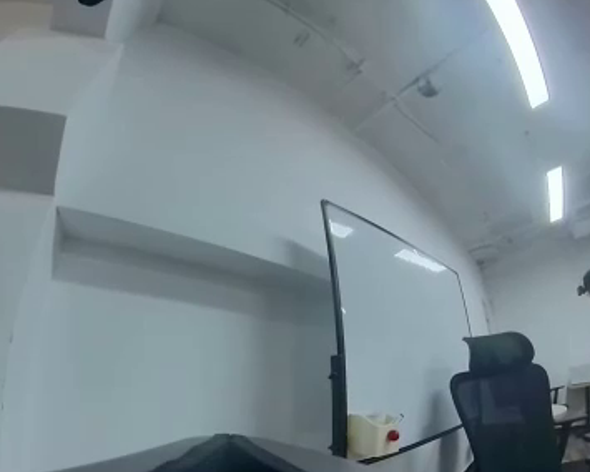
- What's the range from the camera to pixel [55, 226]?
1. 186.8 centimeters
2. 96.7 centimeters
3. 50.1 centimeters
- 3
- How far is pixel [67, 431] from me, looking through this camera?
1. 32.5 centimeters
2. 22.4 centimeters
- 1
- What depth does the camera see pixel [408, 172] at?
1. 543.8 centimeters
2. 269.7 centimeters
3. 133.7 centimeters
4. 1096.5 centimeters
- 2
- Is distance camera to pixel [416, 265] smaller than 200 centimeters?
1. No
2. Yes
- 2
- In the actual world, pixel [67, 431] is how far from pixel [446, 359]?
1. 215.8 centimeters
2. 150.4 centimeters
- 2
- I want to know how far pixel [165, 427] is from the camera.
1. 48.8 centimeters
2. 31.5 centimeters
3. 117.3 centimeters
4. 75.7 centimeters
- 1
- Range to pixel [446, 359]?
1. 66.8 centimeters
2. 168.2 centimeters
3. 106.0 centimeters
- 3
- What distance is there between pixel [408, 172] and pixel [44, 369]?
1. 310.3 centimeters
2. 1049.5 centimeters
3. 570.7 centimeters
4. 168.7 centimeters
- 1
